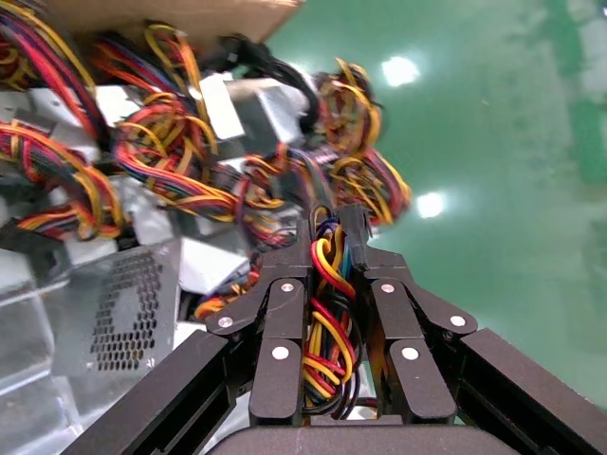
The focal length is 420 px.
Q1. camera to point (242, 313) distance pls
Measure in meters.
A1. 0.11 meters

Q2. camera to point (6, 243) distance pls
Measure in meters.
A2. 0.28 meters

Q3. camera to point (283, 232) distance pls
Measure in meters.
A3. 0.40 meters

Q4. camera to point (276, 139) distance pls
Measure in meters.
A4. 0.45 meters

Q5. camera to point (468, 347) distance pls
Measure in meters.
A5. 0.09 meters

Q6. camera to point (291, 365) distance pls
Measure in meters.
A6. 0.08 meters

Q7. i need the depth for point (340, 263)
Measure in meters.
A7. 0.13 meters

